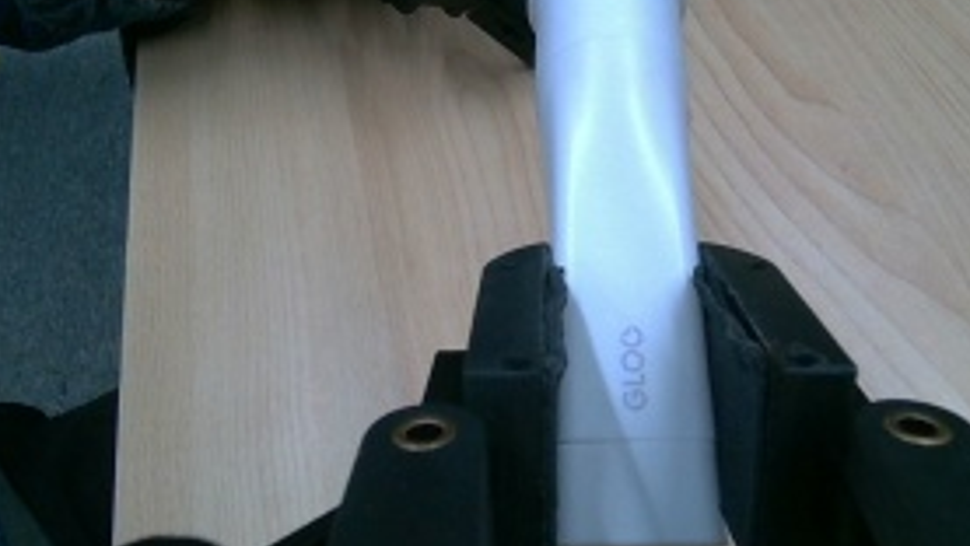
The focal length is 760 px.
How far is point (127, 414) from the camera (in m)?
0.22
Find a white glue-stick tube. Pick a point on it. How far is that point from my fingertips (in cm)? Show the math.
Where the fingertips would meet: pixel (619, 296), depth ≈ 11.2 cm
White glue-stick tube: pixel (639, 495), depth ≈ 7.9 cm
Ahead = object depth - fingertip depth = 7.9 - 11.2 = -3.3 cm
Right of the fingertips ≈ 0.0 cm
Down from the fingertips ≈ 1.9 cm
Straight-line distance = sqrt(ahead^2 + right^2 + down^2) = sqrt((-3.3)^2 + 0.0^2 + 1.9^2) = 3.8 cm
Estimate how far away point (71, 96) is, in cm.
121.2
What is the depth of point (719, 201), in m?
0.26
